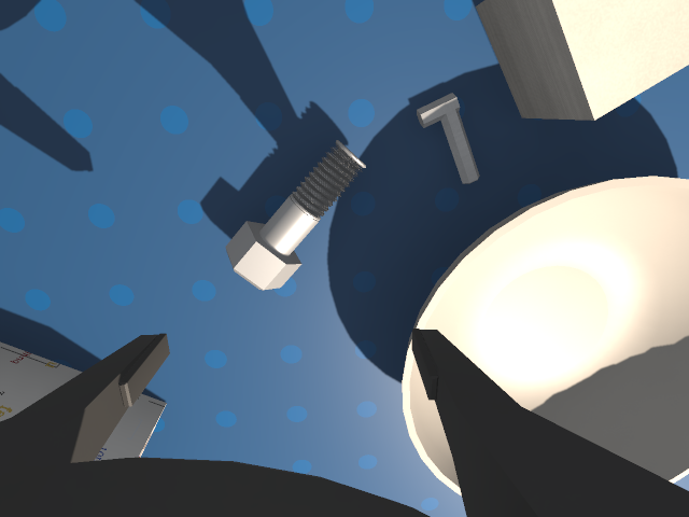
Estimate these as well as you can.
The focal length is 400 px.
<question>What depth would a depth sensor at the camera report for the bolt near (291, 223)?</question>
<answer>154 millimeters.</answer>
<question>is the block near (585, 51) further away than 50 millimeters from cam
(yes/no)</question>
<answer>Yes.</answer>
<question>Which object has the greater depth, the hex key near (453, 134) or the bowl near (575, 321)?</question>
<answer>The bowl.</answer>
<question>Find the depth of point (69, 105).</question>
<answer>153 millimeters.</answer>
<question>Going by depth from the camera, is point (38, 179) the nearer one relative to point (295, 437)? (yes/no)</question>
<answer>Yes.</answer>
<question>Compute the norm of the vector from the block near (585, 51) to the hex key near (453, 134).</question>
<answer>52 millimeters.</answer>
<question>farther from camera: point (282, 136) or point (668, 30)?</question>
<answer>Point (282, 136).</answer>
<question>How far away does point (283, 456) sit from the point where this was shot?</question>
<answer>220 millimeters.</answer>
